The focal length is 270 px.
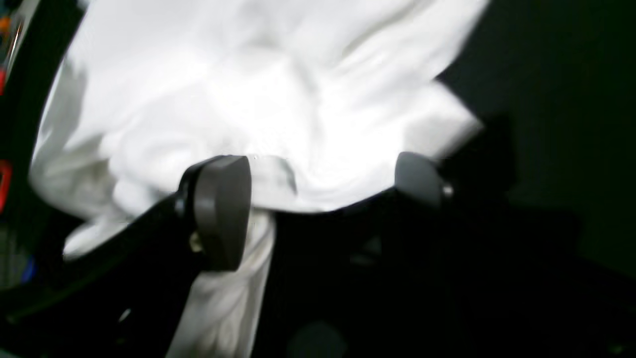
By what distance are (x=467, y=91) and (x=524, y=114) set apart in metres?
0.02

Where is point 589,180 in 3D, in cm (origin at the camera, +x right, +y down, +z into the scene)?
(10.1, 0.0, 10.0)

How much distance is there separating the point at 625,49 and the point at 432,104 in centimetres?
6.9

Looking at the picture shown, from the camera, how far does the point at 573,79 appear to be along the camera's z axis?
10.4 centimetres

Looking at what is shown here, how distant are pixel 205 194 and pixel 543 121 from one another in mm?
127

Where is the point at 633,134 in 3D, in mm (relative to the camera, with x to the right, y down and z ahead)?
(114, -16, 96)

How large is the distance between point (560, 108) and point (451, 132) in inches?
1.56

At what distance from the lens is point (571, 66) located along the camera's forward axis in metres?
0.10

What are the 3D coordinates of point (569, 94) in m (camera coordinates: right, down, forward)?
(0.097, -0.033, 0.104)

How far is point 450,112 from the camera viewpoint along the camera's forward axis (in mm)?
119

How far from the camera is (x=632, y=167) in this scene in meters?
0.10

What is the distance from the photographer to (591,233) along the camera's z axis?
0.322ft

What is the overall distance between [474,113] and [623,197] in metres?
0.06

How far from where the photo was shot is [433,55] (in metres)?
0.12

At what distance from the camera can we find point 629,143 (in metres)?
0.10

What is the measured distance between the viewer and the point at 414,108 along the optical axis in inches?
4.88

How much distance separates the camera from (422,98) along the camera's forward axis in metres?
0.12
